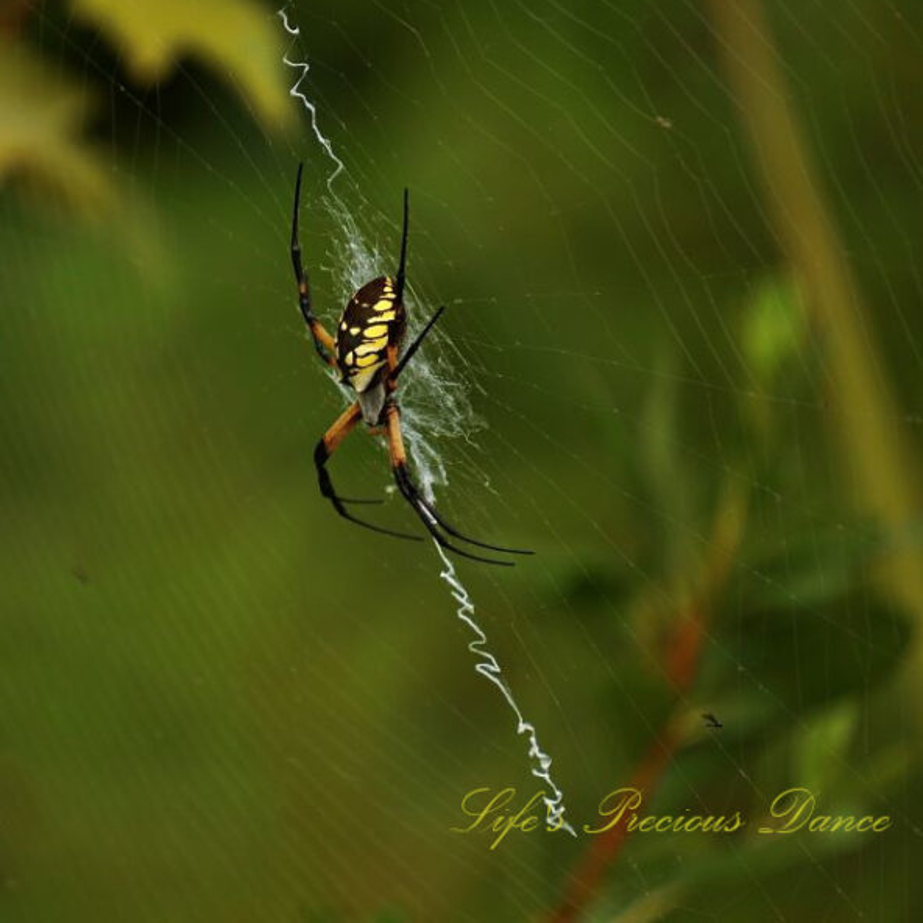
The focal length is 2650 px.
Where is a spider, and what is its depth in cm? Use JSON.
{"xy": [374, 385], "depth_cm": 53.6}
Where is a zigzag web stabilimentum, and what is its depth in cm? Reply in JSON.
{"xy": [418, 409], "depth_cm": 55.5}
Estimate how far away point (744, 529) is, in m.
0.433
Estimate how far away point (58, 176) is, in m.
0.541
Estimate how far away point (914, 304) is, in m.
0.639
